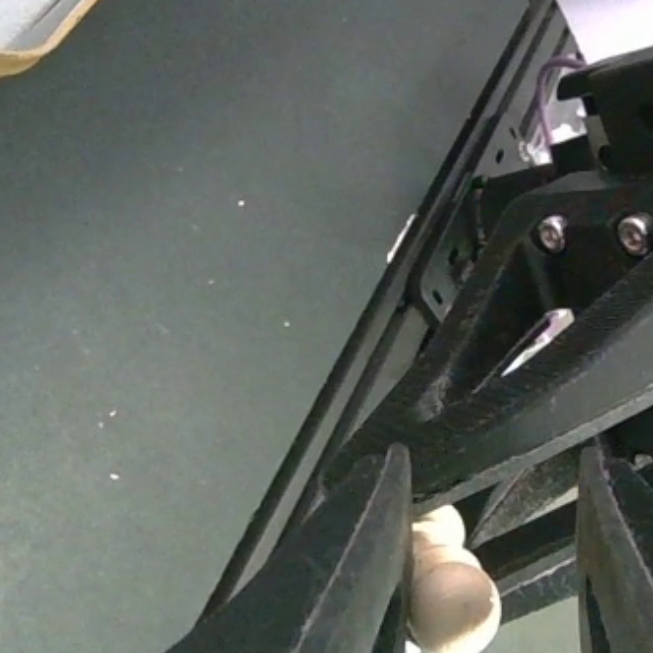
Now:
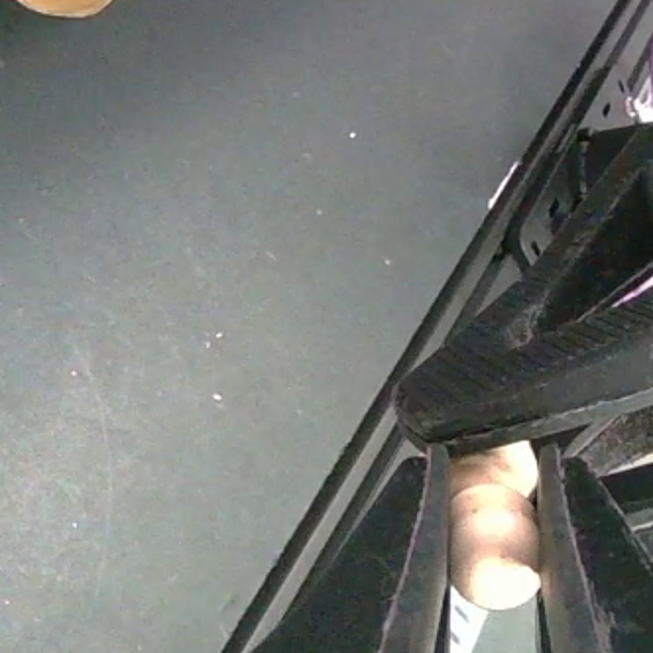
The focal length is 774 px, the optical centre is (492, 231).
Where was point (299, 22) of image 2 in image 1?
[179, 99]
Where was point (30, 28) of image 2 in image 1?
out of view
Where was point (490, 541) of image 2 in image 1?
moved
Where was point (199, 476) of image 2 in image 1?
[99, 560]
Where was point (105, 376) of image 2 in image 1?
out of view
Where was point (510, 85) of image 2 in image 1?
[401, 141]
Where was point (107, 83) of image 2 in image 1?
out of view
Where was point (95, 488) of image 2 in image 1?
out of view
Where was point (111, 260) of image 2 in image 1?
out of view
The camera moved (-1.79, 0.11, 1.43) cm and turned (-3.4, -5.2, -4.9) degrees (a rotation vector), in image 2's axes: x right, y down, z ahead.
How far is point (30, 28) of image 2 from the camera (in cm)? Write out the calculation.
Match in image 1: out of view, so can't triangulate
Depth by eye ≈ 23.7 cm
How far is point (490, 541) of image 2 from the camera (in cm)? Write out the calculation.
Match in image 1: it moved, so can't triangulate
Depth by eye ≈ 8.3 cm
